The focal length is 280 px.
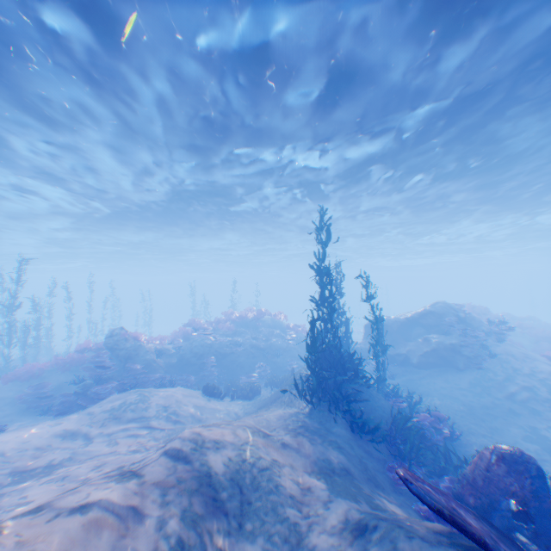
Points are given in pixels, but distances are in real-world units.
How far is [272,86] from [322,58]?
6.37 feet

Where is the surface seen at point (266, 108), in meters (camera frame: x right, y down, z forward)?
(-0.36, -6.66, 11.02)

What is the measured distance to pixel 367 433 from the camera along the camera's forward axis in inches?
327

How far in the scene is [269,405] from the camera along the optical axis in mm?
10422

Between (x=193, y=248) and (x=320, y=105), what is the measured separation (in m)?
30.4

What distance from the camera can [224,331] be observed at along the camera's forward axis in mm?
21688

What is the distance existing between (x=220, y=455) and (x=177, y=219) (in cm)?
2319

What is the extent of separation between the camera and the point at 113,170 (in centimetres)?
1565

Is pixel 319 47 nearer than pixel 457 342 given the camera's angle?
Yes

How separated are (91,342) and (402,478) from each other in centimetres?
1906

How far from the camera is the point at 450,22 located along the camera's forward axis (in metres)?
7.75

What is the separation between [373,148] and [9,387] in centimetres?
2187

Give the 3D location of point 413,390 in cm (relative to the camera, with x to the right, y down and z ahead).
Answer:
(734, 610, 1463)

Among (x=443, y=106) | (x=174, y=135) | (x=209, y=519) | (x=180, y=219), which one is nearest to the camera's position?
(x=209, y=519)

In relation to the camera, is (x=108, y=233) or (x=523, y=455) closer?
(x=523, y=455)

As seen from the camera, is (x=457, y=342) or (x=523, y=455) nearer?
(x=523, y=455)

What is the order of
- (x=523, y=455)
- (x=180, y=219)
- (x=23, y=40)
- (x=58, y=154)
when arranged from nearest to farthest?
(x=523, y=455) → (x=23, y=40) → (x=58, y=154) → (x=180, y=219)

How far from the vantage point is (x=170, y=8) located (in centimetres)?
719

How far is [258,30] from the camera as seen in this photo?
784cm

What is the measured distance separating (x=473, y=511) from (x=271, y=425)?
4.01 metres

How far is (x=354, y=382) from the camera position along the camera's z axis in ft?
32.8

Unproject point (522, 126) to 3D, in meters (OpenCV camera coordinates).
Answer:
(11.29, -6.80, 12.61)

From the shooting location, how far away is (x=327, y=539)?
3764 mm
